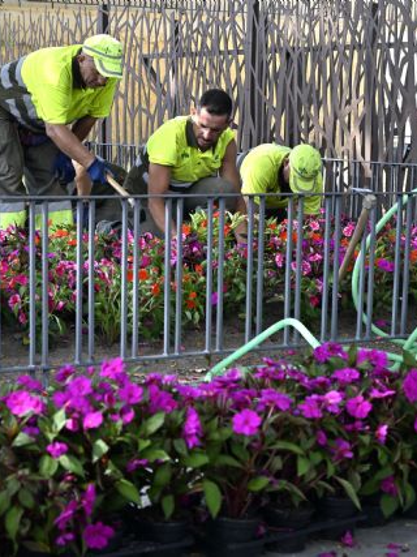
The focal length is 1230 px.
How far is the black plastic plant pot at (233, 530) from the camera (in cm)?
332.2
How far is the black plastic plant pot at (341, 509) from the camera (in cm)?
352.3
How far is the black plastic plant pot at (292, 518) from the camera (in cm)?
344.1
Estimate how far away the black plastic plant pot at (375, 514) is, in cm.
364.9
